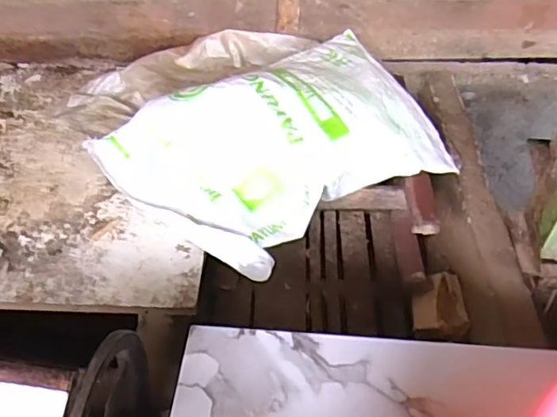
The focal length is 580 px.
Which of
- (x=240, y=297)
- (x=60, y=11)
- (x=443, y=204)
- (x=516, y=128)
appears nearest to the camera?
(x=240, y=297)

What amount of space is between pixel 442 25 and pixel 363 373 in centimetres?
117.8

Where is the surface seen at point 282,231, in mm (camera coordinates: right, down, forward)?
(7, 45, 1145)

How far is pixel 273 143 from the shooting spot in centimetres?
114.4

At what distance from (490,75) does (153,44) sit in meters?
0.949

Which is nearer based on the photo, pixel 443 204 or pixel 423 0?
pixel 443 204

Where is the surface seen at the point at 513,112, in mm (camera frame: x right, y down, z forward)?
(702, -285, 1728)

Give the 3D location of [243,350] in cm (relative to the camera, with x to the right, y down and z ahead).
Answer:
(-4.7, 18.9, 77.0)

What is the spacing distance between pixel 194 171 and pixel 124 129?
0.550 feet

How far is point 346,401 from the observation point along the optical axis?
0.721 metres

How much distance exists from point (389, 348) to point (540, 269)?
0.468m

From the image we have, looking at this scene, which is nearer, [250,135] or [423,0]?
[250,135]

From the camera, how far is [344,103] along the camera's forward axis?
116.3cm

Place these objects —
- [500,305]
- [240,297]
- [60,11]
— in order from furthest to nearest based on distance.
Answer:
[60,11] → [240,297] → [500,305]

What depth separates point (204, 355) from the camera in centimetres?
76.7

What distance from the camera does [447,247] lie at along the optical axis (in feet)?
4.473

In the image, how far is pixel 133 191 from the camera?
1157mm

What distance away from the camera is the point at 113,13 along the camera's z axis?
1547mm

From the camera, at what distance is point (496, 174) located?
1904 millimetres

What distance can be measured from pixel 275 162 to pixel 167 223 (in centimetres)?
25.9

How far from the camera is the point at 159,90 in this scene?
1397 mm

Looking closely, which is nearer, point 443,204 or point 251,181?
point 251,181

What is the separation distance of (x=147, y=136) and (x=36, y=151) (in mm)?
358
